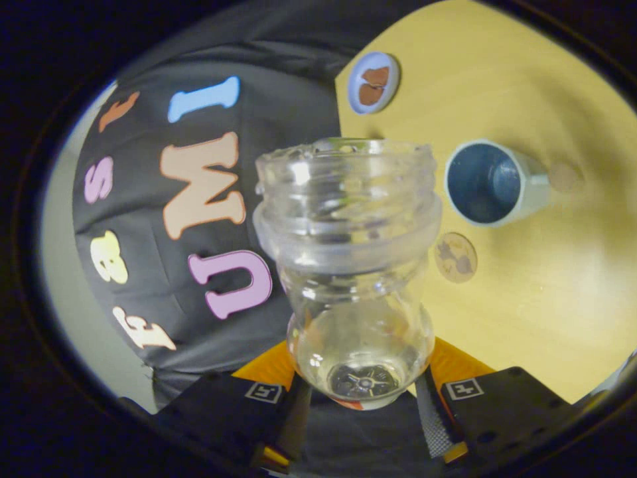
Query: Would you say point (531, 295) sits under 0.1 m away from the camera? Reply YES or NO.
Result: NO
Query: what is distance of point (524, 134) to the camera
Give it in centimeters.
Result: about 13.1 cm
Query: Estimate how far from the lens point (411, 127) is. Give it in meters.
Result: about 0.316 m
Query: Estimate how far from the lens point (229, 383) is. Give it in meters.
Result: about 0.069 m
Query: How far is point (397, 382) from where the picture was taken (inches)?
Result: about 2.9 in
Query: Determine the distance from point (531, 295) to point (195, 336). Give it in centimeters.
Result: about 110.8 cm
